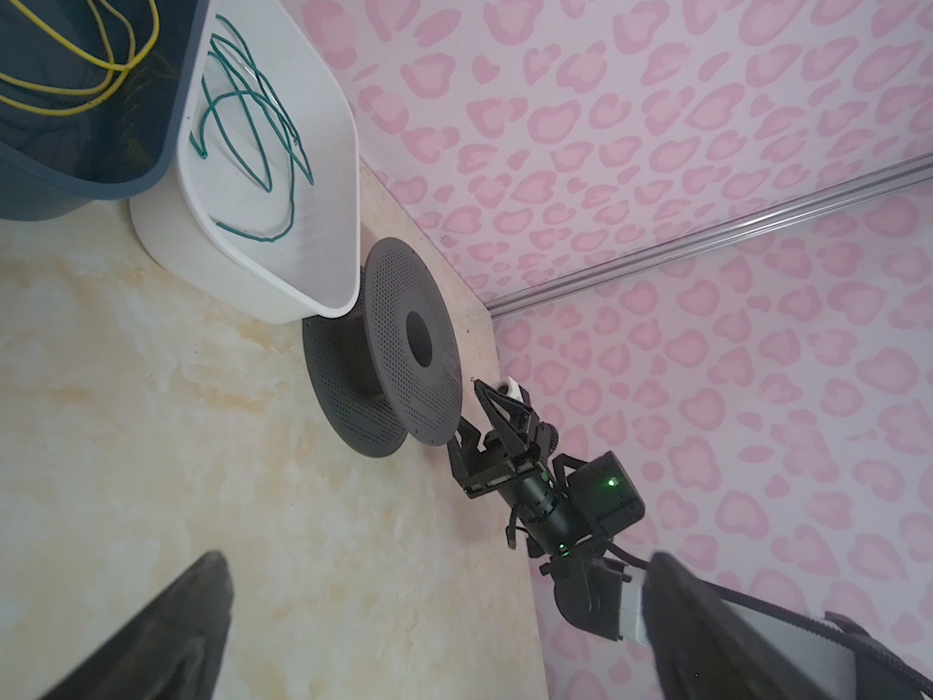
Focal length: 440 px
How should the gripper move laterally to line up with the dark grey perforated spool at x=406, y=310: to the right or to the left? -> Left
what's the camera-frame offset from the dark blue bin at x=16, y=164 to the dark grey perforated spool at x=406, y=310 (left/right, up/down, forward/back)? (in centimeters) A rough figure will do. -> Right 13 cm, down 4 cm, forward 27 cm
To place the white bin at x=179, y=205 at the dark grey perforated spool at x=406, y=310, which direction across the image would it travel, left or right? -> Right
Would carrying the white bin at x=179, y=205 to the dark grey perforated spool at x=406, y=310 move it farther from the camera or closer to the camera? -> Farther
